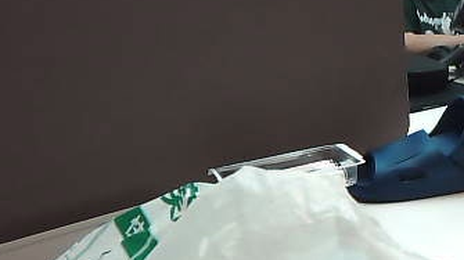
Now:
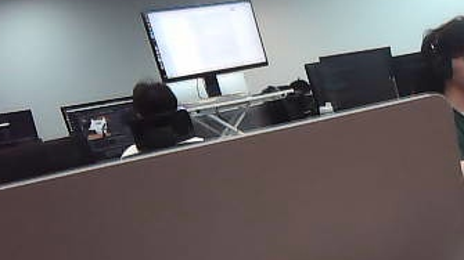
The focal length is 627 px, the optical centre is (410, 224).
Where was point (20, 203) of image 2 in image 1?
out of view
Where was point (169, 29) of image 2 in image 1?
out of view
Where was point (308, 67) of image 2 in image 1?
out of view
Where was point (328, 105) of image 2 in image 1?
out of view
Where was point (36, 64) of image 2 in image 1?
out of view
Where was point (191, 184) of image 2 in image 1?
out of view
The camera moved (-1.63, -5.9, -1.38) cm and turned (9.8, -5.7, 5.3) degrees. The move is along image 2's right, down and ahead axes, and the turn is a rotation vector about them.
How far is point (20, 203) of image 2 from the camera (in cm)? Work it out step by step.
Same point in image 1: out of view, so can't triangulate
Estimated depth: about 67.6 cm
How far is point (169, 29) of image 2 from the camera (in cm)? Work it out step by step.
Same point in image 1: out of view, so can't triangulate
Estimated depth: about 369.6 cm
